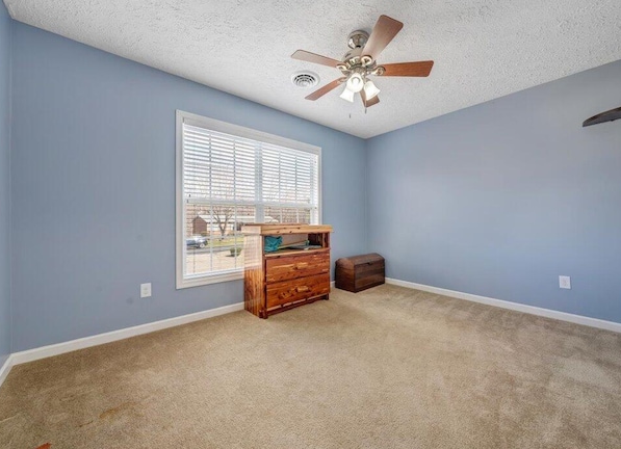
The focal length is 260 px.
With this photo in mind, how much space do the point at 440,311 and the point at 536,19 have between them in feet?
9.02

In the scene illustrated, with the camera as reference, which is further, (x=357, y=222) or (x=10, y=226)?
(x=357, y=222)

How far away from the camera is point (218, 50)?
7.42 feet

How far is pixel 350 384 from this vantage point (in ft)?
5.44

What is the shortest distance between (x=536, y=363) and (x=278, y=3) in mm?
3149

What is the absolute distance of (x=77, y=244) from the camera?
2.18 meters

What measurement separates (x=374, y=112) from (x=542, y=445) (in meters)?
3.47

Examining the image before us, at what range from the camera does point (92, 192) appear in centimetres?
224

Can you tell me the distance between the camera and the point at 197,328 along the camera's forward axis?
2.56 metres

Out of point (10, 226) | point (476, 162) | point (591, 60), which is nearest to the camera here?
point (10, 226)

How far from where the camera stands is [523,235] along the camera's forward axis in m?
2.91

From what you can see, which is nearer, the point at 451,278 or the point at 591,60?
the point at 591,60

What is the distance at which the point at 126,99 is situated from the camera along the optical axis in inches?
94.7

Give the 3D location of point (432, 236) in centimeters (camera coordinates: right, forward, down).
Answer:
(180, 377, 18)

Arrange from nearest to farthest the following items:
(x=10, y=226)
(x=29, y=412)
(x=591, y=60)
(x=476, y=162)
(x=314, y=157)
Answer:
(x=29, y=412) < (x=10, y=226) < (x=591, y=60) < (x=476, y=162) < (x=314, y=157)

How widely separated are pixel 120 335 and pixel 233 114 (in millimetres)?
2493

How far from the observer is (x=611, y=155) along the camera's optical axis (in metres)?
2.37

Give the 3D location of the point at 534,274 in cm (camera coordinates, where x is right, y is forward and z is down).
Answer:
(250, 283, 56)

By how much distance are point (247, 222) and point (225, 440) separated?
225 centimetres

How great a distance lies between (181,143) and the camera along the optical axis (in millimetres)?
2681

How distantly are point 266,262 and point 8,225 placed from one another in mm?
1964

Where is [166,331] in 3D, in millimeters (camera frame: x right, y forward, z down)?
(-1357, 2507, 1012)

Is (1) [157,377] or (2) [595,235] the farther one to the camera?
(2) [595,235]
